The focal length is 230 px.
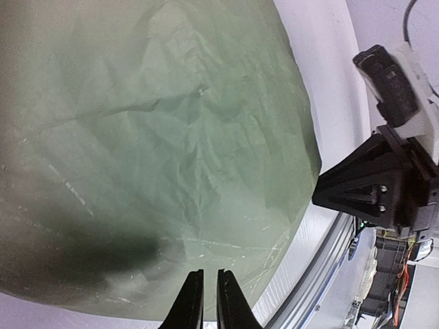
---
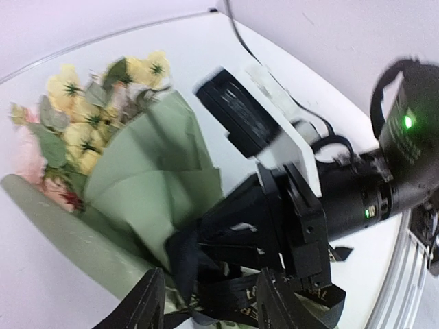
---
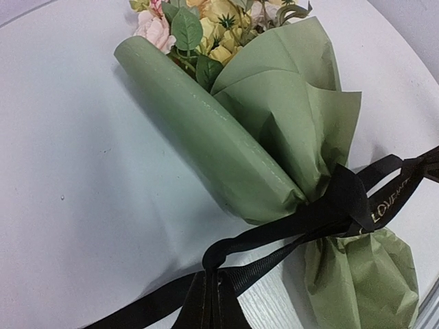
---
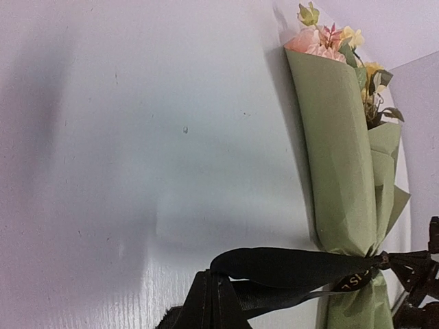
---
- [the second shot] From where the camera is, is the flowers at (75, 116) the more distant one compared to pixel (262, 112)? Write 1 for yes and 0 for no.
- 1
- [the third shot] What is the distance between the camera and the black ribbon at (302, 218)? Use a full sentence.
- Seen from the camera, the black ribbon at (302, 218) lies at a depth of 13.8cm.
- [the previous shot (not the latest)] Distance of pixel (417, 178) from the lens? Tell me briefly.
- Pixel (417, 178) is at a depth of 17.7cm.
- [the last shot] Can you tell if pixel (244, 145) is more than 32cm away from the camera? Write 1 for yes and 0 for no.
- 0
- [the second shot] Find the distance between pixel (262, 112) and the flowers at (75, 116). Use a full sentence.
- The estimated distance from the flowers at (75, 116) to pixel (262, 112) is 23.3cm.
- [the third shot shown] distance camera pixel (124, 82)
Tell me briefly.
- Pixel (124, 82) sits 24.1cm from the camera.
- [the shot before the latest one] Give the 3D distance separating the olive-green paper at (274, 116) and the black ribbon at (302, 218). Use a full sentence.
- From the olive-green paper at (274, 116) to the black ribbon at (302, 218) it is 7.7cm.
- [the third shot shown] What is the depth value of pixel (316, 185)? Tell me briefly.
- From the lens, pixel (316, 185) is about 16.2cm away.
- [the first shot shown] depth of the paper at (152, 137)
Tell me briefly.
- The paper at (152, 137) appears at a camera distance of 11.6cm.
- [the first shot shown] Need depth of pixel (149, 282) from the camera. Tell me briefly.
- The estimated depth of pixel (149, 282) from the camera is 11.8cm.
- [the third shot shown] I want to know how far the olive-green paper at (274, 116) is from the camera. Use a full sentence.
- The estimated depth of the olive-green paper at (274, 116) from the camera is 17.0cm.
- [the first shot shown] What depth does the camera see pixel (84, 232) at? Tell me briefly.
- The distance from the camera to pixel (84, 232) is 9.4cm.
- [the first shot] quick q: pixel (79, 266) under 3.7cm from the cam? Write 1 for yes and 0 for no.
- 0
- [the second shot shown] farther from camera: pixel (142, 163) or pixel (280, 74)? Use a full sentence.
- As for pixel (142, 163) and pixel (280, 74), the farther away is pixel (280, 74).
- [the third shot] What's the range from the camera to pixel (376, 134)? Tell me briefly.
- Pixel (376, 134) lies at roughly 27.0cm from the camera.
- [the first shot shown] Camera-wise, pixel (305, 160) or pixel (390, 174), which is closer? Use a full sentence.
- Comparing pixel (305, 160) with pixel (390, 174), the nearer to the camera is pixel (390, 174).
